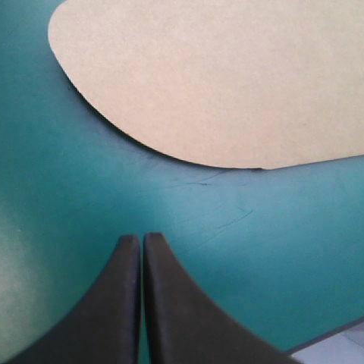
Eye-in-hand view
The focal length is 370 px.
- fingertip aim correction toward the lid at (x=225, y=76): 4.3 centimeters to the right, then 4.6 centimeters up
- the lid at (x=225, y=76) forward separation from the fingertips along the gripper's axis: 8.8 centimeters
